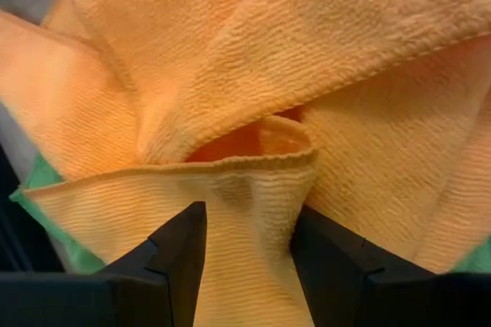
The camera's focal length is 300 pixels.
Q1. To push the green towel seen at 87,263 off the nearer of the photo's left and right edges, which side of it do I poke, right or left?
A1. Right.

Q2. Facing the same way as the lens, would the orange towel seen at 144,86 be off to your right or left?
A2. Left.

